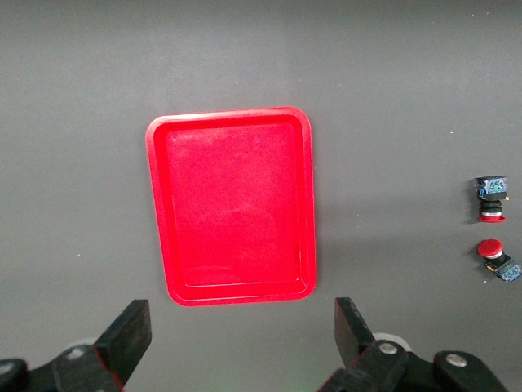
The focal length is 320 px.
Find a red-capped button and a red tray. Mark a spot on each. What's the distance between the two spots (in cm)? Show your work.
Red-capped button: pixel (490, 248), depth: about 55.2 cm
Red tray: pixel (232, 171), depth: about 54.1 cm
Gap across the image: about 47.2 cm
Depth gap = 55.2 - 54.1 = 1.1 cm
Distance = sqrt(gap across the image^2 + depth gap^2) = sqrt(47.2^2 + 1.1^2) = 47.2 cm
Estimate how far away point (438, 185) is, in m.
0.551
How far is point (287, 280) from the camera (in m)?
0.582
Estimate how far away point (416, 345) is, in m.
0.615
